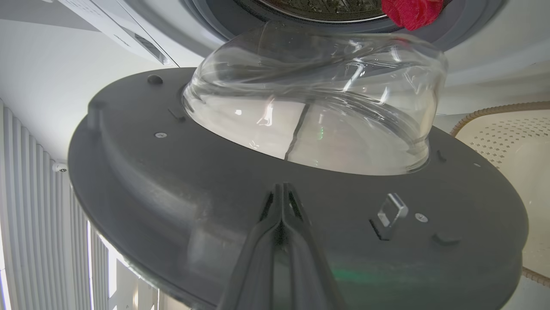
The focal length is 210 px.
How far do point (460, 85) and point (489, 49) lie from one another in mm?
111

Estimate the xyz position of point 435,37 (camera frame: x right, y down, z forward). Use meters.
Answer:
(0.221, -0.159, 0.273)

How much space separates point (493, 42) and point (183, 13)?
0.37 meters

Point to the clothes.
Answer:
(410, 13)

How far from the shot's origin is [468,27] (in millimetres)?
236

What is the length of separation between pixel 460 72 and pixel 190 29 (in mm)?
410

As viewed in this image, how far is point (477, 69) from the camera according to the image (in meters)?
0.29

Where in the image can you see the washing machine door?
[172,193]

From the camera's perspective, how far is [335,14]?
0.36 m

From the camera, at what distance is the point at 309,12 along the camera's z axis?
1.145 feet

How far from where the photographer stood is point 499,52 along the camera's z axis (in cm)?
23.7

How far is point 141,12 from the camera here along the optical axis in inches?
10.46

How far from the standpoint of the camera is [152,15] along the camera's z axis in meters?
0.27

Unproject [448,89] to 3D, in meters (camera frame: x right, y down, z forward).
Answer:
(0.316, -0.117, 0.367)

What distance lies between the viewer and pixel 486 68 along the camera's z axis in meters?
0.28
